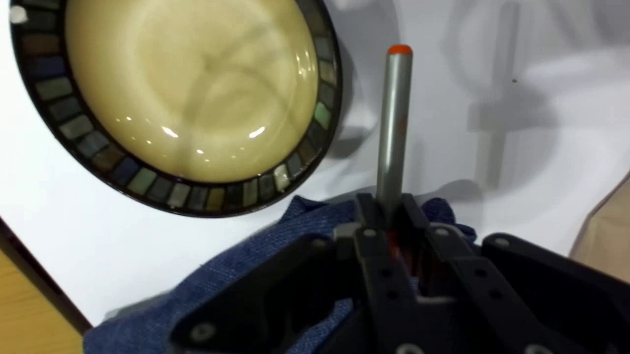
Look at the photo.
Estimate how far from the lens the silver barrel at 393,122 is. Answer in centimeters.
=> 14.4
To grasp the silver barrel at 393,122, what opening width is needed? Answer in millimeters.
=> 11
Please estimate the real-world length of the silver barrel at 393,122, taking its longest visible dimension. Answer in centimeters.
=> 7.1
